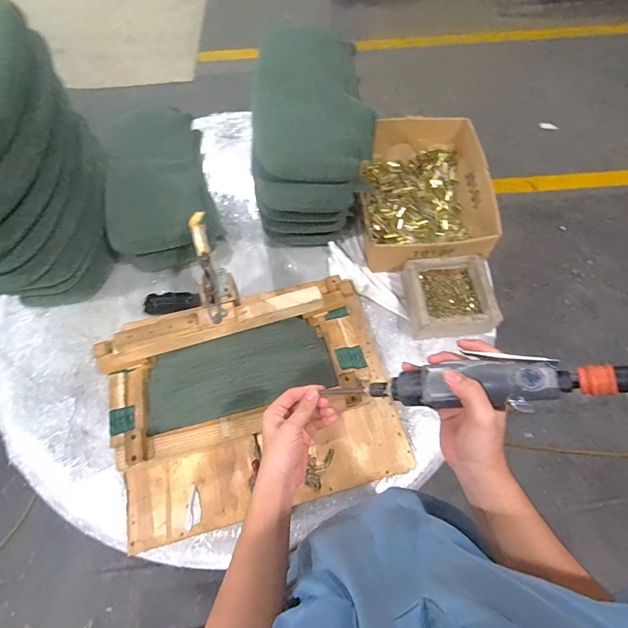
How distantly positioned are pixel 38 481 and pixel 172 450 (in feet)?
0.996

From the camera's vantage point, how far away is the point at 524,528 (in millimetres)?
390

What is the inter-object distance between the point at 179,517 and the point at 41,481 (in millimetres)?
298

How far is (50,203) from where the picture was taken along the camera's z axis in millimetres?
717

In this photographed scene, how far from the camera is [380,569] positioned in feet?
1.050

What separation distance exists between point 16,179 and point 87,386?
1.400ft

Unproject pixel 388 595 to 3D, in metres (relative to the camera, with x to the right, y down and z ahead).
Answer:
(0.056, 0.209, 0.279)

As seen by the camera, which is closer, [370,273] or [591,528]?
[370,273]

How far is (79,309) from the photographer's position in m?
0.860

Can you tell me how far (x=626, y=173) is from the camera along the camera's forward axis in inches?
76.97

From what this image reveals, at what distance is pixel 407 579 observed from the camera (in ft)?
0.951

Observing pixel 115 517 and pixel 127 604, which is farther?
pixel 127 604

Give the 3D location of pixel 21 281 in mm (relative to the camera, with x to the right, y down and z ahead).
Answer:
(-570, -64, 720)

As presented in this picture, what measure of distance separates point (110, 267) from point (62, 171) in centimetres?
23.1

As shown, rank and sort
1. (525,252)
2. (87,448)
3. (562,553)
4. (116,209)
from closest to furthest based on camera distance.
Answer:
(562,553)
(87,448)
(116,209)
(525,252)

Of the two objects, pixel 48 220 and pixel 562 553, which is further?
pixel 48 220

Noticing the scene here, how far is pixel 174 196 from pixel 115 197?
5.42 inches

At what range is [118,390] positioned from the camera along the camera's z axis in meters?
0.726

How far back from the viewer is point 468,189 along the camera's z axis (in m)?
0.937

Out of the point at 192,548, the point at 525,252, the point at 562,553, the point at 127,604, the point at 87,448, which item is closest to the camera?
the point at 562,553

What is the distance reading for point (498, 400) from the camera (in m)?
0.386

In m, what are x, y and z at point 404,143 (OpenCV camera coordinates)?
(0.252, -0.476, 1.037)

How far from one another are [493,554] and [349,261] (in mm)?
630
